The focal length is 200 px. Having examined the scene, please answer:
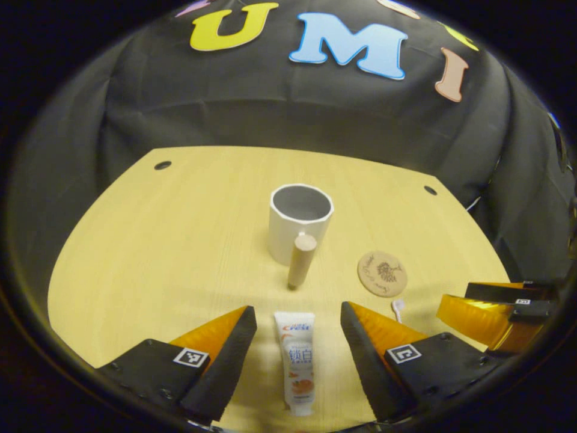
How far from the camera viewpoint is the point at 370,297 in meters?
0.227

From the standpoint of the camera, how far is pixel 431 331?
0.570 feet

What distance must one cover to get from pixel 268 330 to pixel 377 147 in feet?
2.290

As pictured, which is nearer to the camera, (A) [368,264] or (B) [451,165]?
(A) [368,264]

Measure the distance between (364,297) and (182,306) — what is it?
24.0 centimetres

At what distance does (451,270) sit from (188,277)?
1.526 feet

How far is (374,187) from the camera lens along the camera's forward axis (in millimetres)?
462

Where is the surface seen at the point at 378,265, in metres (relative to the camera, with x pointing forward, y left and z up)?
(0.268, -0.140, -0.086)

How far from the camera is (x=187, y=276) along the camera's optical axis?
8.71 inches

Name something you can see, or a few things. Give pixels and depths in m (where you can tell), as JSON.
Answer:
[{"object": "pale wooden desktop", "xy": [164, 252], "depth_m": 0.243}, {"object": "white toothpaste tube", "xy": [297, 359]}]

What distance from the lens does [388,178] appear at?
0.531 meters

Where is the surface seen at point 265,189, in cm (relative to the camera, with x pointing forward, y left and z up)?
(39.1, 4.8, 6.3)

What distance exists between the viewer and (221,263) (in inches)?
9.70

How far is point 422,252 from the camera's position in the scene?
11.91 inches

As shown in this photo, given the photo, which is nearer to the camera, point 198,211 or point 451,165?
point 198,211

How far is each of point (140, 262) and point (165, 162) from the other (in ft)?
1.252

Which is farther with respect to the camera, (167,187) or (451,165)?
(451,165)

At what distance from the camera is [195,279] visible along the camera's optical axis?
0.220m
